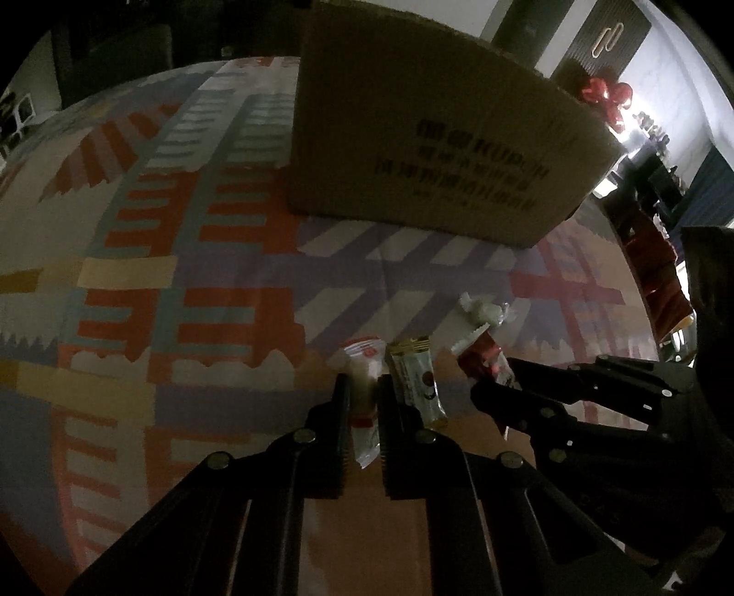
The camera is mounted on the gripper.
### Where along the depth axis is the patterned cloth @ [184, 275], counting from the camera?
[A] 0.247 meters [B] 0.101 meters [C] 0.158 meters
[C] 0.158 meters

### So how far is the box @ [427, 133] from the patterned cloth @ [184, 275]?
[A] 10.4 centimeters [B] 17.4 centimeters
[B] 17.4 centimeters

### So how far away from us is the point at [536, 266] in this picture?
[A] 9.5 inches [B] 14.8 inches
[A] 9.5 inches

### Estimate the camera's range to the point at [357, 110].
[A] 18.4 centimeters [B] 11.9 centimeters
[B] 11.9 centimeters

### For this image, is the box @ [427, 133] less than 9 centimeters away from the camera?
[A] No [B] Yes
[A] No

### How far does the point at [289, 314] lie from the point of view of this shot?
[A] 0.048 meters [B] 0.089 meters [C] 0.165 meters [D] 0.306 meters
[C] 0.165 meters

